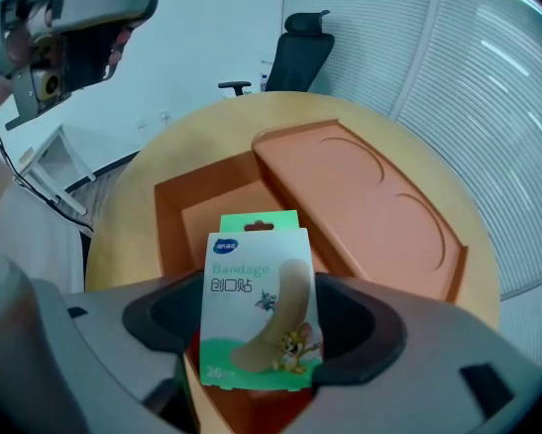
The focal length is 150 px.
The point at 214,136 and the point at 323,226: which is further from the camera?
the point at 214,136
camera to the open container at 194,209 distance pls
about 0.181 meters
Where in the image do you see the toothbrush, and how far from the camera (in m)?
This image doesn't seem to have a toothbrush in it.
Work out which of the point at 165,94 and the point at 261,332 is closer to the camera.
the point at 261,332
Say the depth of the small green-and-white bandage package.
about 0.077 meters
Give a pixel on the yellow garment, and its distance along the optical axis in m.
I don't see any yellow garment in this image.
